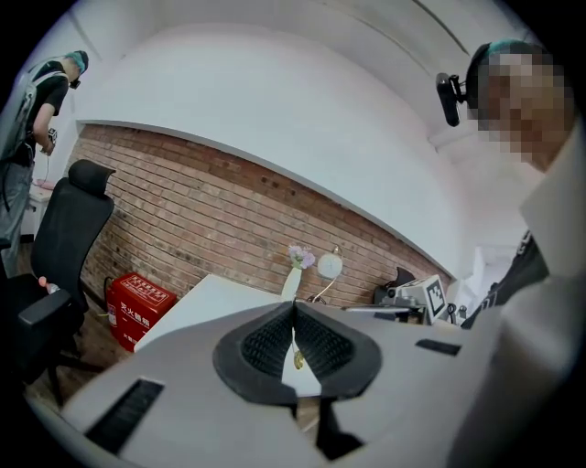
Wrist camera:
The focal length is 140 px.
### Using depth, how far is the surface at (410, 284) from the surface at (181, 144)?
The segment joining the surface at (410, 284) and the surface at (181, 144) has a length of 48.4 inches.

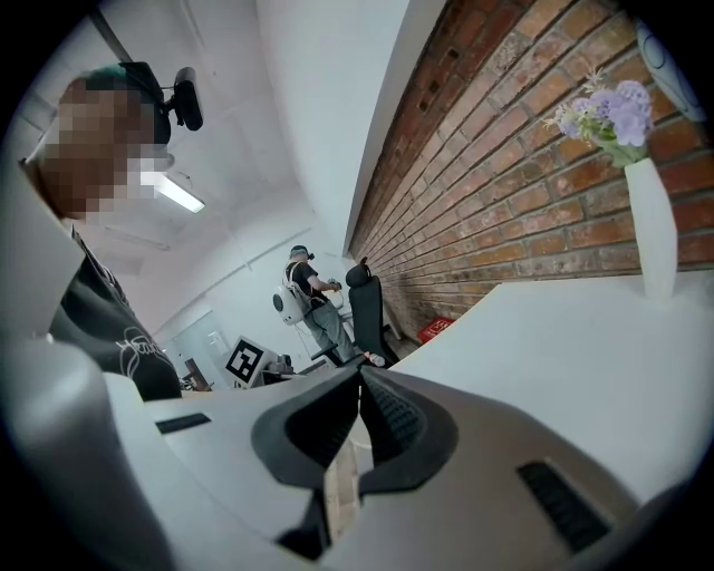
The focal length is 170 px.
### Using depth, how far is the surface at (360, 199) from the surface at (357, 269)?
The segment joining the surface at (360, 199) and the surface at (357, 269) has a length of 18.9 inches.

